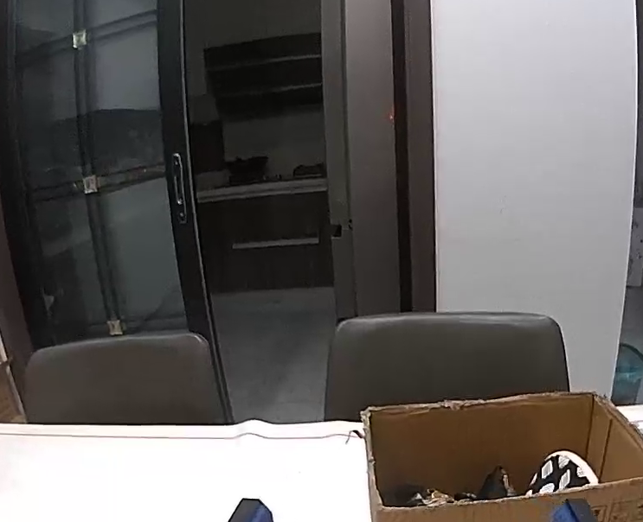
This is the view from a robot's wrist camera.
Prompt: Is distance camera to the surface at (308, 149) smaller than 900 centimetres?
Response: yes

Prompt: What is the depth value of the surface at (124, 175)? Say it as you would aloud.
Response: one hundred sixty-five centimetres

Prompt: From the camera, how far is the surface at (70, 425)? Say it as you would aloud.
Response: eighty-one centimetres

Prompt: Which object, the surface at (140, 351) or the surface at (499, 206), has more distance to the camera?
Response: the surface at (499, 206)

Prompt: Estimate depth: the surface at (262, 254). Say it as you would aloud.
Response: three hundred fifty-five centimetres

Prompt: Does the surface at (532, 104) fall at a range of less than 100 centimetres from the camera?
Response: no

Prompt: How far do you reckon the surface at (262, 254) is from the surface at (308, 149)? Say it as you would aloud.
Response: eighty centimetres

